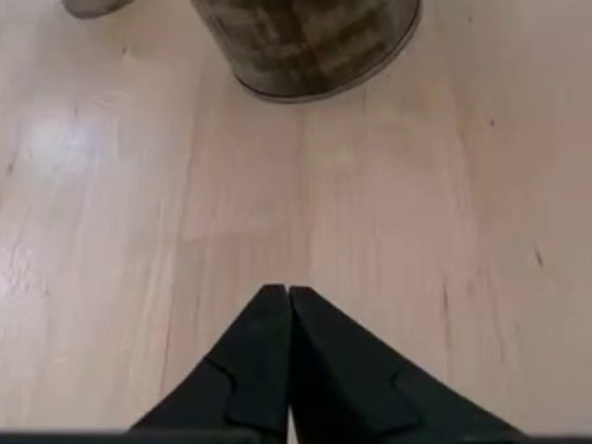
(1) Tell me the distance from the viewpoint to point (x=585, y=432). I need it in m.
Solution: 0.134 m
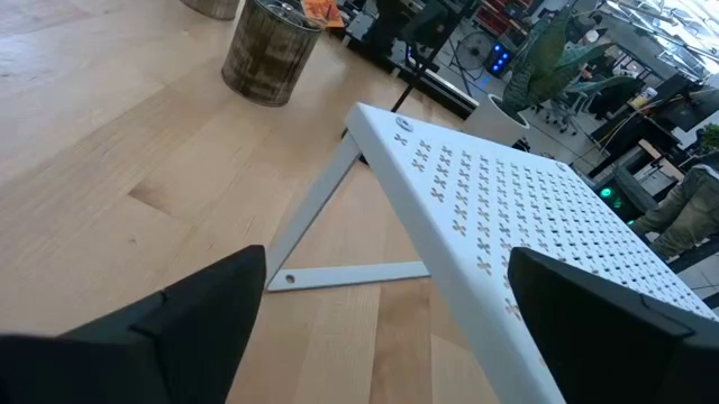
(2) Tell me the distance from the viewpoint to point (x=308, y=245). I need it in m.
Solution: 0.283 m
